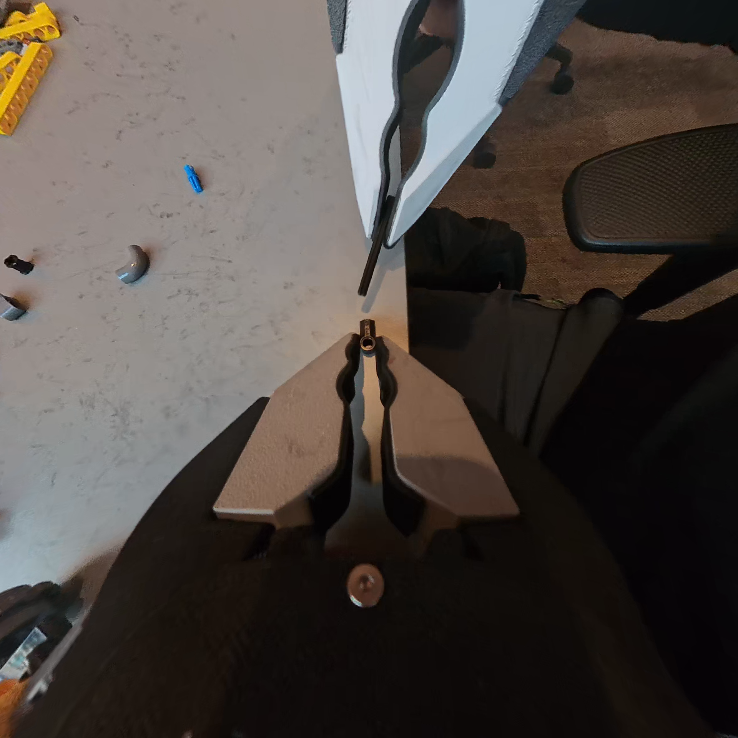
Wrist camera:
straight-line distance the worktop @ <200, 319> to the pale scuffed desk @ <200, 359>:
0.022 metres
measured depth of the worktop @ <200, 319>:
0.162 metres
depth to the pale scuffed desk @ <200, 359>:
0.157 metres
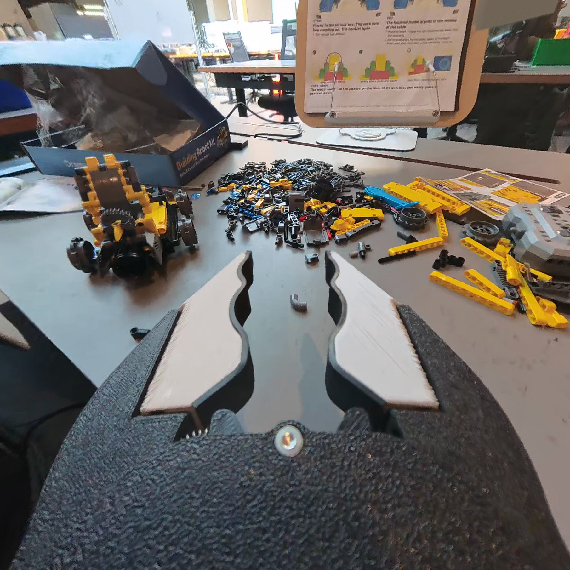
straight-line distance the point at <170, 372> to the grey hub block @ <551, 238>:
0.345 metres
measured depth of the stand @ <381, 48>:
0.455 metres
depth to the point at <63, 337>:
0.232 metres
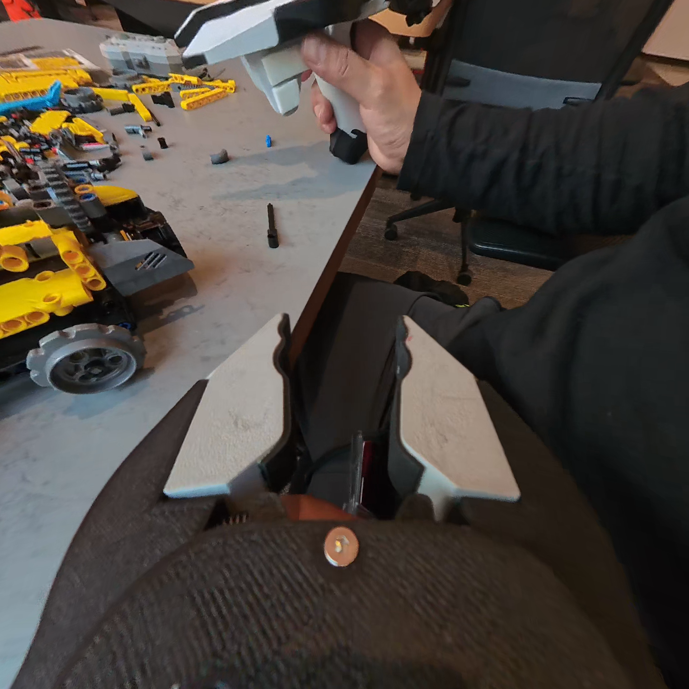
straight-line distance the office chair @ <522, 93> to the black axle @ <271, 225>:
1.037 metres
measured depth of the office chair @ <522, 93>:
0.827 metres
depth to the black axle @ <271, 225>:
0.224 metres
